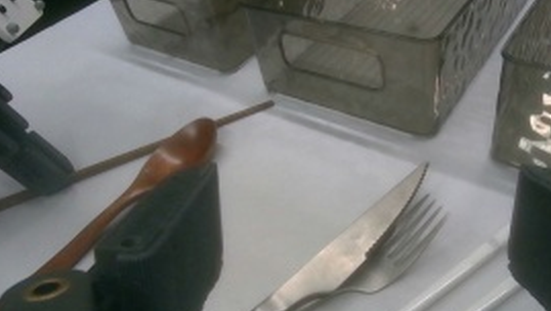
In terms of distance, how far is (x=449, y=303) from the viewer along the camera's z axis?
211 millimetres

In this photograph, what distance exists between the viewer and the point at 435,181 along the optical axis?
26.7cm

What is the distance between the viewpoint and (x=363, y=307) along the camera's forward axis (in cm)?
22.1

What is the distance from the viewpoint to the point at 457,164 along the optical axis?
272mm

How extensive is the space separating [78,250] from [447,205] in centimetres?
22.2

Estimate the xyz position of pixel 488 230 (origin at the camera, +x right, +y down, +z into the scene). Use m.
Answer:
(0.118, 0.042, 0.235)

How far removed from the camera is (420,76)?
0.261 meters

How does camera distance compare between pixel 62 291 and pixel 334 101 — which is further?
pixel 334 101

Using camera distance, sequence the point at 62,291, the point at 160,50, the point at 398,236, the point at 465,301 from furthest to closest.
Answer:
the point at 160,50, the point at 398,236, the point at 465,301, the point at 62,291

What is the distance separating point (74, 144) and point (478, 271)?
1.028 ft

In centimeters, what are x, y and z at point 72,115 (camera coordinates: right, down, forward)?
(-17.4, -3.4, 40.6)

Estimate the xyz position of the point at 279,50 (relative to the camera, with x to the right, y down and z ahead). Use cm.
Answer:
(0.4, -7.7, 32.6)

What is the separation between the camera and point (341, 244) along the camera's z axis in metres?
0.233

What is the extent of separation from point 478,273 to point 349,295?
0.068 metres

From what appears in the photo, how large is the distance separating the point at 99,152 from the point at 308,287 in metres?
0.216

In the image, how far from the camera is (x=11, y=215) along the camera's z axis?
12.95 inches

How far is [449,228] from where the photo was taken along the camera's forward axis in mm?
241

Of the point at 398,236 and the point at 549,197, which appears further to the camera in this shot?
the point at 398,236

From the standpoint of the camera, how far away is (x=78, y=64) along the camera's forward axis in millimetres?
473

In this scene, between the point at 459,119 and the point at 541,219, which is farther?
the point at 459,119

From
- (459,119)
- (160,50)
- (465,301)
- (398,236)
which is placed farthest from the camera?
(160,50)

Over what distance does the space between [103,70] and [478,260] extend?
0.383 metres

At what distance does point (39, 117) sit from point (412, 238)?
13.32 inches
